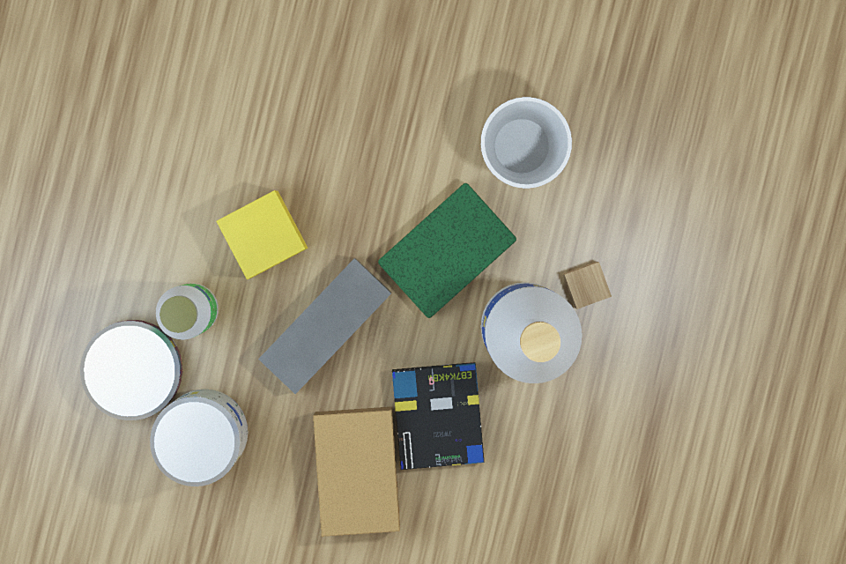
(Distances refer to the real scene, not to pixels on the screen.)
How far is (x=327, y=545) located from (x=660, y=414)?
309 millimetres

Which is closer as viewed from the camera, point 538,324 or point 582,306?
point 538,324

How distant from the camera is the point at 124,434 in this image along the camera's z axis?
2.278 metres

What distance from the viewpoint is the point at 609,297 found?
2.244 m

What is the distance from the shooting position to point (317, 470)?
7.325 ft

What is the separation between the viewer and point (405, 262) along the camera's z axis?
7.376 ft

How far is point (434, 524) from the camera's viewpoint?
2280 millimetres

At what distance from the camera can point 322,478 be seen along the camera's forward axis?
223.3 cm

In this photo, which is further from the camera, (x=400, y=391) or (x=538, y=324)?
(x=400, y=391)

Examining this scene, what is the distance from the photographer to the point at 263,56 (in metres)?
2.271

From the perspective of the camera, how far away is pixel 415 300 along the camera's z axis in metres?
2.249

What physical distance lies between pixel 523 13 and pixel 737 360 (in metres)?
0.352

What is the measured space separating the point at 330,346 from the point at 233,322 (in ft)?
0.311

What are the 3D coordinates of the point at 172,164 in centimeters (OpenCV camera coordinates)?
(-21.6, -10.1, 227.3)

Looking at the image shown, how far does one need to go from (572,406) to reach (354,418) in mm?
193

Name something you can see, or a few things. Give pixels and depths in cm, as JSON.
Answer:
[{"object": "can", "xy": [131, 369], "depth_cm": 224.2}, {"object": "block", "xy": [587, 285], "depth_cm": 224.4}]

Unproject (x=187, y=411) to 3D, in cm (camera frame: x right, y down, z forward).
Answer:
(-19.4, 10.6, 216.8)

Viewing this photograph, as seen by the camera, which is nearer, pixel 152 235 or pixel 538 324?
pixel 538 324
